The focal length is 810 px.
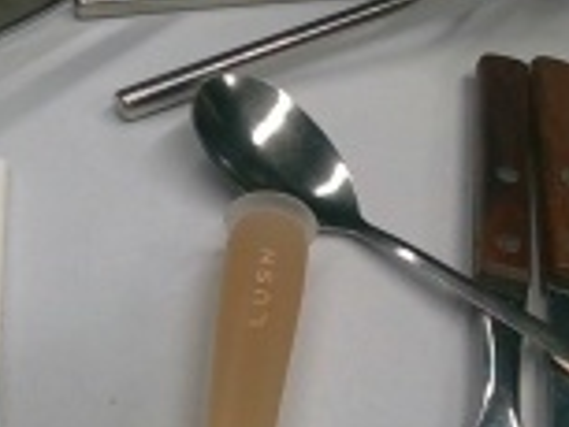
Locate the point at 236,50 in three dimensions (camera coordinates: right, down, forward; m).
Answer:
(-0.014, -0.049, 0.249)

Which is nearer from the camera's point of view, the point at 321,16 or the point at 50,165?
the point at 50,165

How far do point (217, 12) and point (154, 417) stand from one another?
0.505 feet

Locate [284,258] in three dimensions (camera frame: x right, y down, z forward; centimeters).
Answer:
(0.0, 1.0, 17.0)

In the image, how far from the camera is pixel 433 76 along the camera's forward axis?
10.38 inches

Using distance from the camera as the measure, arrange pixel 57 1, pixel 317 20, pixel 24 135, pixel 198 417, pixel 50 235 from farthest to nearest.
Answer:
pixel 317 20, pixel 57 1, pixel 24 135, pixel 50 235, pixel 198 417

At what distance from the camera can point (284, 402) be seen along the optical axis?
6.41 inches

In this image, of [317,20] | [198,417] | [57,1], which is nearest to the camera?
[198,417]

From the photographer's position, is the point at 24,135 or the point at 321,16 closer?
the point at 24,135

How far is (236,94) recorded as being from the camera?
0.682 ft

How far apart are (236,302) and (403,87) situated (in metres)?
0.120

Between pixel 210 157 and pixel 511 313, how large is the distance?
81mm

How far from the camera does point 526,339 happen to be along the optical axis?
0.588 feet

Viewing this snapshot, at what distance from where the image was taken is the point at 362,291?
0.621 feet

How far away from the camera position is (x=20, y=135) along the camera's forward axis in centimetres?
21.0

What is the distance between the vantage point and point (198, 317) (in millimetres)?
176

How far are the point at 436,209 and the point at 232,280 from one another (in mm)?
73

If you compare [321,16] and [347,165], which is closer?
[347,165]

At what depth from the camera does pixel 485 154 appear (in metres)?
0.221

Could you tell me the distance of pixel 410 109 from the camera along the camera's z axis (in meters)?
0.248

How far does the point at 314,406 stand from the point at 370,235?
0.169 ft

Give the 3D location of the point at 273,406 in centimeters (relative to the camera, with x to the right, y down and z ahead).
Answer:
(-0.2, 3.6, 14.9)

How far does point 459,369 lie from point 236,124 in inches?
3.17
